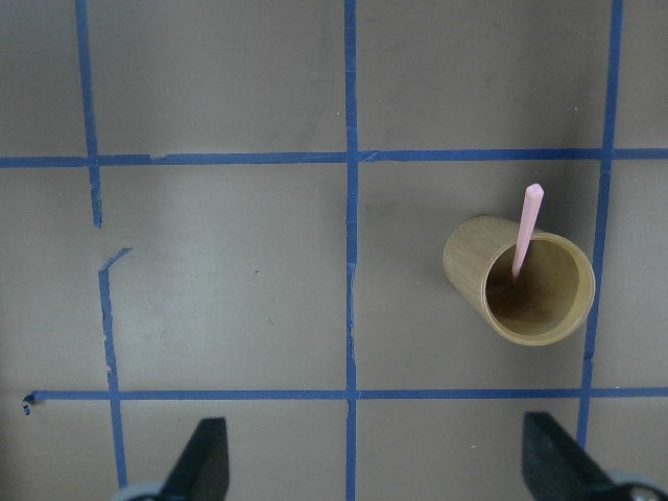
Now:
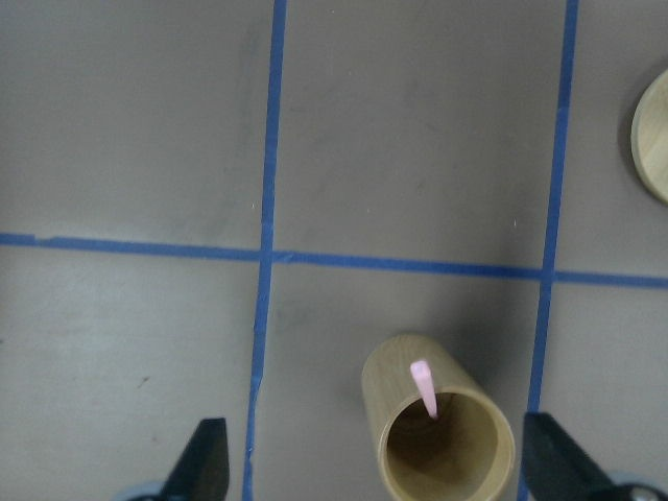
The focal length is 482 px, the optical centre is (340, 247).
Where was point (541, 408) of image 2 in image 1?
[603, 272]
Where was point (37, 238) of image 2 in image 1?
[152, 157]
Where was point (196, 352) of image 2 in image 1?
[298, 245]
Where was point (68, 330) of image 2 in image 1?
[187, 234]
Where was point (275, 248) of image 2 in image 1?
[359, 149]
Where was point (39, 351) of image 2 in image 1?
[164, 254]
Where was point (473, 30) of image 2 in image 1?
out of view
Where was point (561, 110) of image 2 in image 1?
out of view
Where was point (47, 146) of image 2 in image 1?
[154, 73]
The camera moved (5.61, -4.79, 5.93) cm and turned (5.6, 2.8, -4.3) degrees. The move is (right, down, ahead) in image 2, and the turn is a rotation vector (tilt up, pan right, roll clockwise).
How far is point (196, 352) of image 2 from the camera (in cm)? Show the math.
Match in image 1: (298, 245)
Lens distortion: small
With the camera's turn undone = (298, 245) rotated by (-5.6, -2.8, 4.3) degrees = (272, 288)
Shift in x = 272 − 196 = 76 px
Pixels from centre = 272 − 340 = -68 px
Depth = (focal length × move right − pixels from centre × move ahead) / shift = (482 × 5.61 − (-68) × 5.93) / 76 = (2704.02 − (-403.24)) / 76 = 3107.26 / 76 = 40.9 cm
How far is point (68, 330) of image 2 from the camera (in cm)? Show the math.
Match in image 1: (187, 234)
Lens distortion: small
With the camera's turn undone = (187, 234) rotated by (-5.6, -2.8, 4.3) degrees = (160, 269)
Shift in x = 160 − 68 = 92 px
Pixels from centre = 160 − 340 = -180 px
Depth = (focal length × move right − pixels from centre × move ahead) / shift = (482 × 5.61 − (-180) × 5.93) / 92 = (2704.02 − (-1067.4)) / 92 = 3771.42 / 92 = 41.0 cm
